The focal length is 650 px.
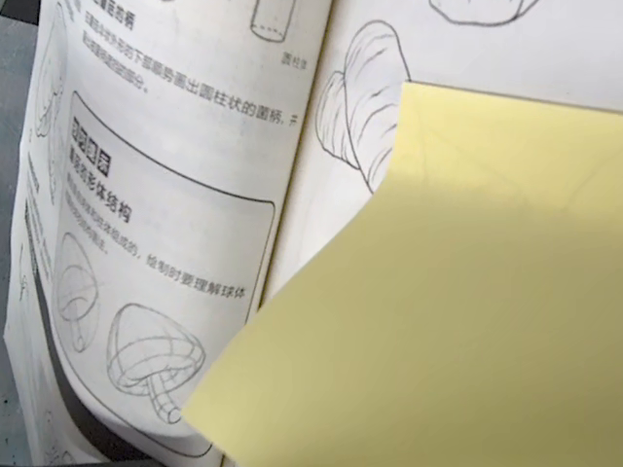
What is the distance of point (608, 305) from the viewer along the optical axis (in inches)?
3.83

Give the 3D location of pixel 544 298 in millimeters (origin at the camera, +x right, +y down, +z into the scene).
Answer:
(39, 10, 105)

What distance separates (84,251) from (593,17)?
0.136 m

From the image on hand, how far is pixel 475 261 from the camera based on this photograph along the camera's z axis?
11.5 centimetres

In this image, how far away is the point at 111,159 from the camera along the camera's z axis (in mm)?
169

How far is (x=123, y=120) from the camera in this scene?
164 mm

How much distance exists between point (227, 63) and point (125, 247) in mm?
51

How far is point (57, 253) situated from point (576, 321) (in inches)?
5.79

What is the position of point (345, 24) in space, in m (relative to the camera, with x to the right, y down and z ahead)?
(0.009, -0.046, 0.154)

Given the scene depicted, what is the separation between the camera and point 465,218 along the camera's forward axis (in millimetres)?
119

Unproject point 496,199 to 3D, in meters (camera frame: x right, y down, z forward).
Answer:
(0.034, -0.006, 0.116)

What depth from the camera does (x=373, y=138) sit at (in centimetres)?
14.3

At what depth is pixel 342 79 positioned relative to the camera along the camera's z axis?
153mm

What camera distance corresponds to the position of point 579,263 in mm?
102

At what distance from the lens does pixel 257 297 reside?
0.171 m

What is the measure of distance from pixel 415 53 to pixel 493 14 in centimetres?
2.0

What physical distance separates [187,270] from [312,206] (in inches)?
1.34
